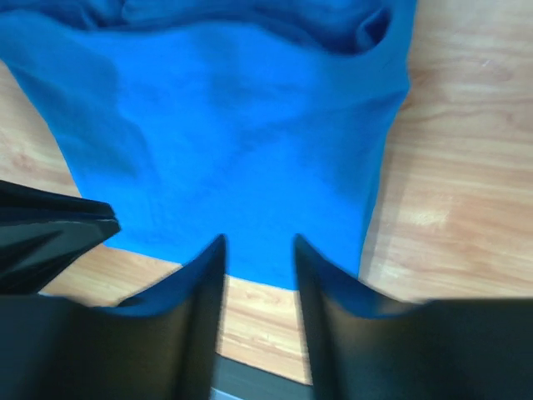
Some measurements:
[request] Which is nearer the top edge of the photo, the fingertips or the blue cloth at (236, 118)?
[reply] the blue cloth at (236, 118)
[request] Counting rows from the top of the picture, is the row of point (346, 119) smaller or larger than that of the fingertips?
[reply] smaller
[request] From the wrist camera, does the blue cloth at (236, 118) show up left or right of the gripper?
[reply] left
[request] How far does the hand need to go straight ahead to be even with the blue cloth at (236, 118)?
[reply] 5.9 cm
